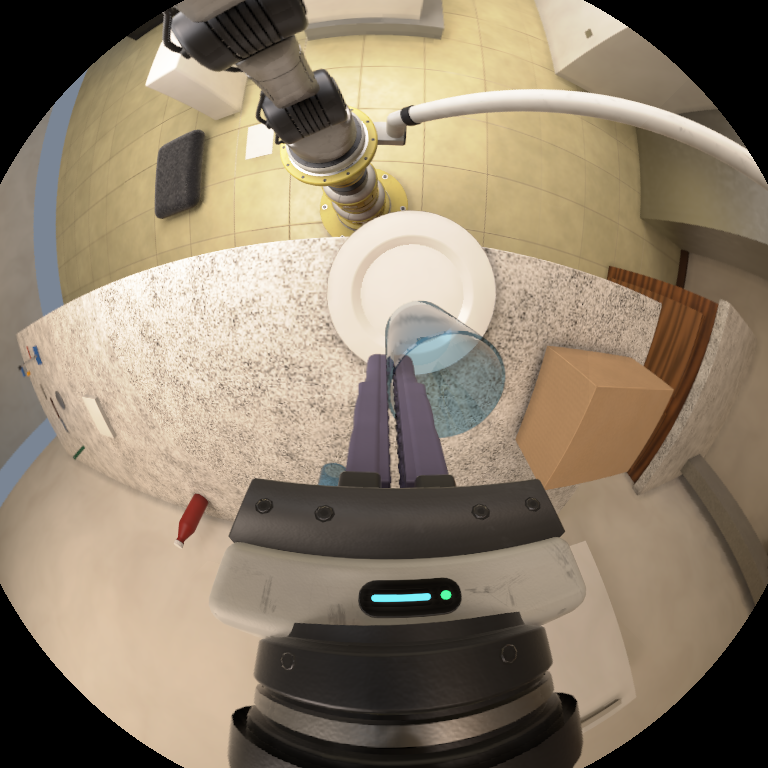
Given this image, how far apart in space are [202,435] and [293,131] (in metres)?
0.697

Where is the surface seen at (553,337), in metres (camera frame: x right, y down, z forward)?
(0.340, -0.093, 0.441)

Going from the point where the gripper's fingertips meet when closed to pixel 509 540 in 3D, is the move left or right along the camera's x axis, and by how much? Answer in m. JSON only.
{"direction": "right", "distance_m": 0.025}

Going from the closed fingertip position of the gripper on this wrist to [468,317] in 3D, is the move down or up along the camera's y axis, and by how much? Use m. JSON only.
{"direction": "up", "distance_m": 0.101}

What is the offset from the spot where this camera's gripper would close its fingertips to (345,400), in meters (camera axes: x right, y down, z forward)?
(-0.080, 0.044, 0.347)

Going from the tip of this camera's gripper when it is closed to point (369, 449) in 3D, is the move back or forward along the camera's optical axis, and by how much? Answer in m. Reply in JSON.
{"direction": "back", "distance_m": 0.080}

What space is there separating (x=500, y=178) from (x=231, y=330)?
1401 millimetres

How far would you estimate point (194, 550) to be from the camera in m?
0.654

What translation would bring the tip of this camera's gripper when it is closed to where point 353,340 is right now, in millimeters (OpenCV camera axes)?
(-55, -62, 269)

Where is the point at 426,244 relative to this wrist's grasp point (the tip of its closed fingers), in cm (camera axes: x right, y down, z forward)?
(6.3, -20.6, 19.5)

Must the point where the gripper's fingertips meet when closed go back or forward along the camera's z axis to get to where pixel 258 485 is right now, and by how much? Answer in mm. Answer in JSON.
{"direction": "back", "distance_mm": 109}

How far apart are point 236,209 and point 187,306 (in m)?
1.068

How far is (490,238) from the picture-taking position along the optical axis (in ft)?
3.689

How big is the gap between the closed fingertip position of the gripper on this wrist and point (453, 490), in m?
0.115

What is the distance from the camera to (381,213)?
946mm

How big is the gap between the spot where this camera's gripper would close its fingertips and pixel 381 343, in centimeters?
28.1

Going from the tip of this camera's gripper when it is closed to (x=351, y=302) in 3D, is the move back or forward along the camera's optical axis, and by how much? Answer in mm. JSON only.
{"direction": "forward", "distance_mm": 237}

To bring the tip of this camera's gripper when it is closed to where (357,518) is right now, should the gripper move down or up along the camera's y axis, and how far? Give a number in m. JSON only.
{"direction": "down", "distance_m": 0.042}

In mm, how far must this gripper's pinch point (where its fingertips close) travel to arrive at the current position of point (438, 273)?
288

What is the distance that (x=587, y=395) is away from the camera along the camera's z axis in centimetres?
32.1
